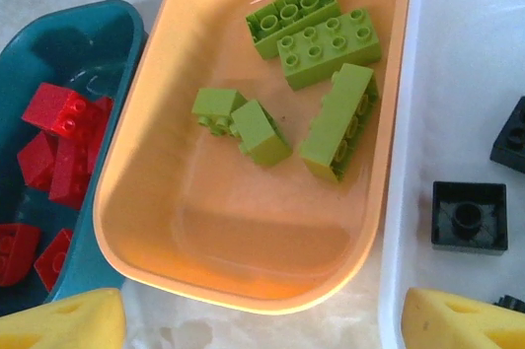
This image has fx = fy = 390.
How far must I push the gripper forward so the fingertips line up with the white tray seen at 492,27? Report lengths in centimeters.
approximately 17.5 cm

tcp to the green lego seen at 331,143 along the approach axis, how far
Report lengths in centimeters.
approximately 12.9 cm

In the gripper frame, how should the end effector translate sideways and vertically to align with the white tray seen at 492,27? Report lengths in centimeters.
14.0 cm right, 4.5 cm up

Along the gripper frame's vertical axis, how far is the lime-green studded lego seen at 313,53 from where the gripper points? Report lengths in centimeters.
2.6 cm up

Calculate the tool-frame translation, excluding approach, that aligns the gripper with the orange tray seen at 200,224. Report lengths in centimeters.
4.2 cm left, 8.2 cm down

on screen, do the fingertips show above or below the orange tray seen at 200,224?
below

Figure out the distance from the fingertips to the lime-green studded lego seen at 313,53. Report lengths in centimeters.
approximately 19.6 cm

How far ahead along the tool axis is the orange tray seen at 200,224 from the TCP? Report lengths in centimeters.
approximately 15.3 cm

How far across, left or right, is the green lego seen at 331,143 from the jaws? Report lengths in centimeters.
3.8 cm right

